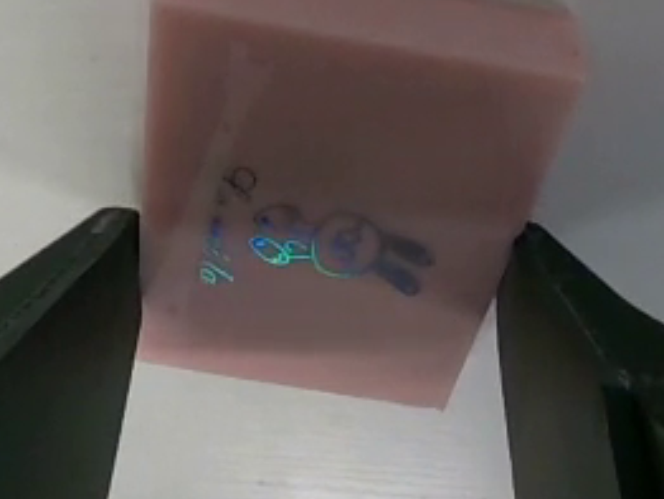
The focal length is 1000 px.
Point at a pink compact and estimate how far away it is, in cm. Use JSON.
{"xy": [351, 130], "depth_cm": 12.3}
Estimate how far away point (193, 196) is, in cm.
13.2
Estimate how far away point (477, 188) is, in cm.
12.7
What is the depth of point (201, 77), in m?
0.12
